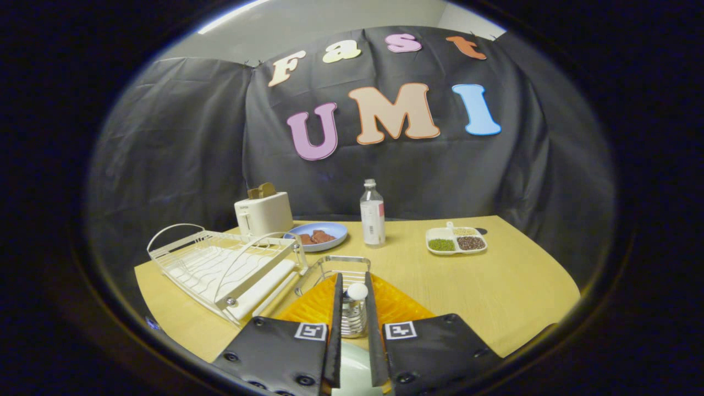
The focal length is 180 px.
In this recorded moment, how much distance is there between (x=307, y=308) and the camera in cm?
8.9

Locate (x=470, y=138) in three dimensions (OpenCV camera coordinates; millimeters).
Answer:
(456, -305, 565)

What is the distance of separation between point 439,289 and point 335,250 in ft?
0.923

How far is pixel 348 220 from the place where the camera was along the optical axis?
84.0cm

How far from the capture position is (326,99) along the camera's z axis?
0.733 metres

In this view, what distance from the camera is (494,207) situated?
1.874 feet

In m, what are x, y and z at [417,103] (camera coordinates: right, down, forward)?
(0.257, -0.488, 0.611)

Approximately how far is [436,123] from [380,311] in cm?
75.4

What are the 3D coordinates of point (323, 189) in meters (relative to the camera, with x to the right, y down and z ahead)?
(-0.154, -0.086, 0.850)

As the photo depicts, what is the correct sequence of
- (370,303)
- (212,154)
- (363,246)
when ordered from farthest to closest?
(212,154) > (363,246) > (370,303)

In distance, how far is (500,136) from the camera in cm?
50.1

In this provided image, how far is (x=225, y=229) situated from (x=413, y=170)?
1007mm

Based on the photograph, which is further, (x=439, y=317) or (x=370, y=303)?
(x=370, y=303)

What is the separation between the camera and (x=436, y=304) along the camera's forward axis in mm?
216

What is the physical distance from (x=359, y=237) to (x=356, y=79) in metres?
0.812

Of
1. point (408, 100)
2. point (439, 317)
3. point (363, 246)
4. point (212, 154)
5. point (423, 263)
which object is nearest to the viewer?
point (439, 317)

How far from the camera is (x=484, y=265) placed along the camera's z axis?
0.281 m

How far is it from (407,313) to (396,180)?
0.682 meters

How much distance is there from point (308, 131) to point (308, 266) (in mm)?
724

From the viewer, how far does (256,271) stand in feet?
0.779

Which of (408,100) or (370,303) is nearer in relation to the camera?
(370,303)

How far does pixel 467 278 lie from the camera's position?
0.851ft

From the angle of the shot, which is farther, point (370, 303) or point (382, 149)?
point (382, 149)
